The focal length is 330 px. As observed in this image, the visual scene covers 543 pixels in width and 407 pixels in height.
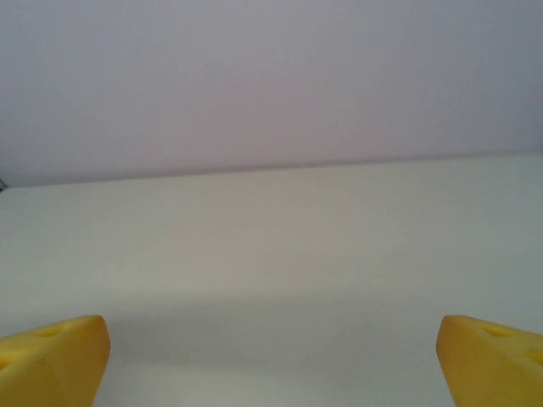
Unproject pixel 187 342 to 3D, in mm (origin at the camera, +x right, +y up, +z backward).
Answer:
(-96, -157, -369)

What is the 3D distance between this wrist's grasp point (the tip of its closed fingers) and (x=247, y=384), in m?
0.269

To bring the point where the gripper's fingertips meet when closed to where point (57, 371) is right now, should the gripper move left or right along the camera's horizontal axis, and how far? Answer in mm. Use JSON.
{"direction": "left", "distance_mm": 49}

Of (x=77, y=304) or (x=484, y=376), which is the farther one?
(x=77, y=304)

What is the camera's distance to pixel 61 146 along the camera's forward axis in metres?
0.728

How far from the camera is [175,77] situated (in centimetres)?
57.8

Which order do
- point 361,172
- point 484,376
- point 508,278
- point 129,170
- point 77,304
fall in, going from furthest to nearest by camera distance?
1. point 129,170
2. point 361,172
3. point 77,304
4. point 508,278
5. point 484,376

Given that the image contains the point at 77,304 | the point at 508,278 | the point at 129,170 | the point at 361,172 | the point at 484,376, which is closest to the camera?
the point at 484,376

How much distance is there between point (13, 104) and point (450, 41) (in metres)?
0.813

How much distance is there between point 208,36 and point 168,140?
229 millimetres

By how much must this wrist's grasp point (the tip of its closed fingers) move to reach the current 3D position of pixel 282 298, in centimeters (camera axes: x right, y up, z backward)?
(1.1, -7.7, -30.0)

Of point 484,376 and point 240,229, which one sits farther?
point 240,229

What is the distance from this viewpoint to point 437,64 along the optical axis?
0.497 meters

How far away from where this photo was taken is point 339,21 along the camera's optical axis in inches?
18.90

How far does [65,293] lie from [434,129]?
632mm

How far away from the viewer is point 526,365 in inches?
2.58

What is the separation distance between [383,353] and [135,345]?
27.2cm

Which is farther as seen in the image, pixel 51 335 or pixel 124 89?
pixel 124 89

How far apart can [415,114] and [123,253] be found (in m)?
0.523

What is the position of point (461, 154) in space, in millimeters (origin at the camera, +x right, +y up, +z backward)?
(334, 86, -585)

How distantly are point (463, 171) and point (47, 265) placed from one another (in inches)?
26.51

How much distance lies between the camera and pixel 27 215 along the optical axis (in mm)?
652

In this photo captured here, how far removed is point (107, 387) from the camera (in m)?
0.344

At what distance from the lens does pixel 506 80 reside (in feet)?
1.622

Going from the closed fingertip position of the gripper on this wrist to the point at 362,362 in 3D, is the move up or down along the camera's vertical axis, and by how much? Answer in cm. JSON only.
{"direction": "down", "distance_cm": 11.8}

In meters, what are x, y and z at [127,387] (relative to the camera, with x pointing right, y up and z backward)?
(-0.151, -0.191, -0.341)

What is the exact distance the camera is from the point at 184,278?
1.465ft
